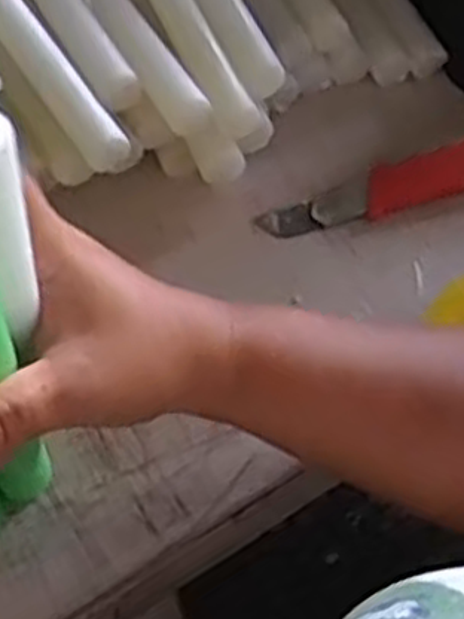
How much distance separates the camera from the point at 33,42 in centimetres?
48.9

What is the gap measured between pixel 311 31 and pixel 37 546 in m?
0.299

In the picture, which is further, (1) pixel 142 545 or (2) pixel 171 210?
(2) pixel 171 210

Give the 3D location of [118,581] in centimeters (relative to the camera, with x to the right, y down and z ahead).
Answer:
(-4.6, 10.9, 41.7)

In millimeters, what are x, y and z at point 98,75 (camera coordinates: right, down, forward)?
(-67, -118, 486)

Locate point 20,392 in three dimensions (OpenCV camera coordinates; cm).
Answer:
(-6.6, 2.5, 31.4)

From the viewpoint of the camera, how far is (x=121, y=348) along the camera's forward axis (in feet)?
1.087

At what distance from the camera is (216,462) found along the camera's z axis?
43.8 centimetres

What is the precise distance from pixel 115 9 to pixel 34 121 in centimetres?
7.9

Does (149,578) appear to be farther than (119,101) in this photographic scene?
No

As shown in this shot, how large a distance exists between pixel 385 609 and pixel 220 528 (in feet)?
0.406

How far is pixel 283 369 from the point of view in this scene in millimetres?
359

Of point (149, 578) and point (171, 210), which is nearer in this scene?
point (149, 578)

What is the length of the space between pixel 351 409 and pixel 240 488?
0.094m

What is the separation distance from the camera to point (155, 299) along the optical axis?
0.351 metres

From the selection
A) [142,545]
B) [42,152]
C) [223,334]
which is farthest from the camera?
[42,152]

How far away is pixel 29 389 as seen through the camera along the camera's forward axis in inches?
12.42

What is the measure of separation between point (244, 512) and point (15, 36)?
26.0cm

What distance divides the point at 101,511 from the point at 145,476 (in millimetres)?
23

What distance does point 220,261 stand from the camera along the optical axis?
1.619 feet

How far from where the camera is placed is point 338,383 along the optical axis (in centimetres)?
36.2

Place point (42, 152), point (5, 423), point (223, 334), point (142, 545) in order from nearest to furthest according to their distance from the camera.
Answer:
1. point (5, 423)
2. point (223, 334)
3. point (142, 545)
4. point (42, 152)

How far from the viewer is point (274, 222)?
0.502m
